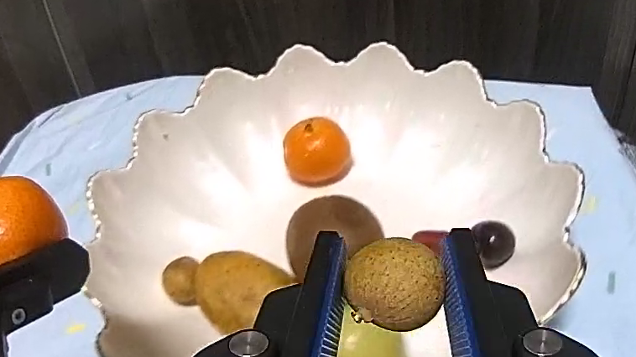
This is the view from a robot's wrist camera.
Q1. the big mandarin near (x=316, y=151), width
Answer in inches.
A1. My estimate is 1.8in.

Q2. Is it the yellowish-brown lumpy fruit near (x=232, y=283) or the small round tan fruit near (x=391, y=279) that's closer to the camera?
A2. It looks like the small round tan fruit is nearer.

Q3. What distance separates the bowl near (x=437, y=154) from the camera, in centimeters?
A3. Roughly 35.4cm.

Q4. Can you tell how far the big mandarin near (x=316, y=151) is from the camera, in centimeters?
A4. Maybe 34.0cm.

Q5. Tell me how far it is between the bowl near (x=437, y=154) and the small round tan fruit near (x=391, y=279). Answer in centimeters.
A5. It's about 25.4cm.

